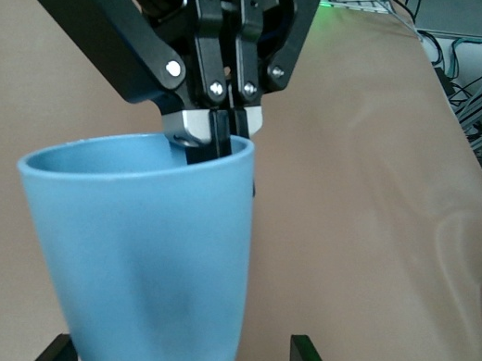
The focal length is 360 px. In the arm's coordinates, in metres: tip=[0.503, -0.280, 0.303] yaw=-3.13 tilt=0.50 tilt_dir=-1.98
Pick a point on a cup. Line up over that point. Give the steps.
Cup: pixel (146, 276)
Where the gripper would land: (186, 341)
Error right in the image ~ -0.021 m
Error up in the image ~ 0.019 m
Image right, in the arm's axes = (cos(yaw), sin(yaw)) = (cos(-3.13), sin(-3.13)) = (-1.000, -0.012)
Image up, in the arm's axes = (-sin(yaw), cos(yaw)) = (0.012, -1.000)
Move = error right * image right + error up * image up = -0.021 * (-1.000, -0.012) + 0.019 * (0.012, -1.000) = (0.021, -0.019) m
Target = tip + move = (0.503, -0.280) + (0.021, -0.019) = (0.524, -0.299) m
Length of the move = sqrt(0.021**2 + (-0.019)**2) = 0.028 m
Lined up already (within 0.02 m)? 0.028 >= 0.02, so no
